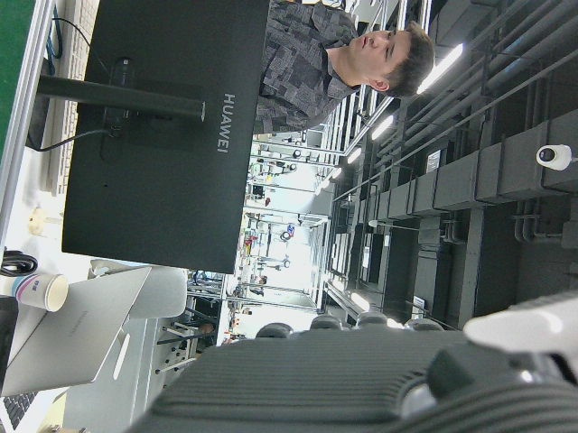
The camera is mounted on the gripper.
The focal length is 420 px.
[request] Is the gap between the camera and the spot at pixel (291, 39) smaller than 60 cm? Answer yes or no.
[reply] No.
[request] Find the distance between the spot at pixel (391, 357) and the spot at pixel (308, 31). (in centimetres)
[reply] 131
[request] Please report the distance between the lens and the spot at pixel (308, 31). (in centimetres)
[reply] 126
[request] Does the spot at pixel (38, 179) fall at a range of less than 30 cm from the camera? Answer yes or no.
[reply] No.
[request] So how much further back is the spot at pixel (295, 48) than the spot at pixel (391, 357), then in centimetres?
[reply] 115
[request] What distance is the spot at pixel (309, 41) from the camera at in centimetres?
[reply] 125
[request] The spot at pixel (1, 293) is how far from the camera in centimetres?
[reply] 74
